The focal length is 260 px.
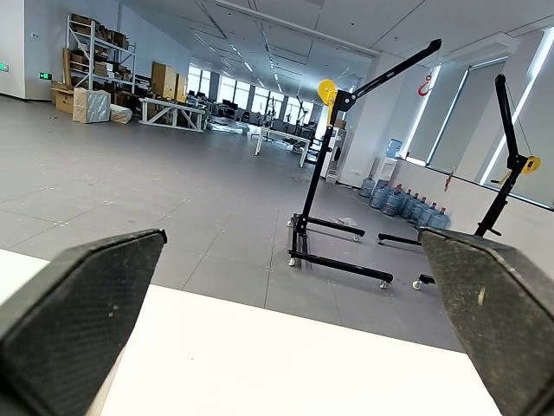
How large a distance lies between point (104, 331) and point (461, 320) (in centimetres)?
9.7

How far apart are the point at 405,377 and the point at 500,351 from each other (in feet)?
1.459

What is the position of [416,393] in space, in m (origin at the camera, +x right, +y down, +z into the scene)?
(0.195, 0.263, 0.402)

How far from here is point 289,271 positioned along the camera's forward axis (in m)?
2.106

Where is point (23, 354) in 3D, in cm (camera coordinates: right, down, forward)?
(-4.6, 2.4, 4.5)

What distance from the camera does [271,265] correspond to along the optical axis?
212.0 cm

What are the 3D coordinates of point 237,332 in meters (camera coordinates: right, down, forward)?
(-0.081, 0.178, 0.420)

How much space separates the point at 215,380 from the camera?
0.340 m

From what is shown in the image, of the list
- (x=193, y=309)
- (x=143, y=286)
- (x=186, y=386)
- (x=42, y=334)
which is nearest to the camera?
(x=42, y=334)

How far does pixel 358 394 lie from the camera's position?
374 mm

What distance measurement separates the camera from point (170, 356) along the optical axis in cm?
35.4

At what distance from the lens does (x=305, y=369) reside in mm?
389

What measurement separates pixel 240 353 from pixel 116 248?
36.8 centimetres

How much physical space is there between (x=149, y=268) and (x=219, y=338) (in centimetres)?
36.0

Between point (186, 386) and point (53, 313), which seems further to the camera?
point (186, 386)

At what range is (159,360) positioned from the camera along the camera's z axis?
1.131 ft

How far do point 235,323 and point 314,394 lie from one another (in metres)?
0.159

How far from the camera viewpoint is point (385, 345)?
481 mm

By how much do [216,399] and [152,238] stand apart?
1.035 feet

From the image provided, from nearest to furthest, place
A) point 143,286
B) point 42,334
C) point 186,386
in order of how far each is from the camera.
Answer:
1. point 42,334
2. point 143,286
3. point 186,386

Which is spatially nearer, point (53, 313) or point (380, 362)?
point (53, 313)

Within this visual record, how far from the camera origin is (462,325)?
7.6 centimetres

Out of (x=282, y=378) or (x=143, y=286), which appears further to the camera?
(x=282, y=378)
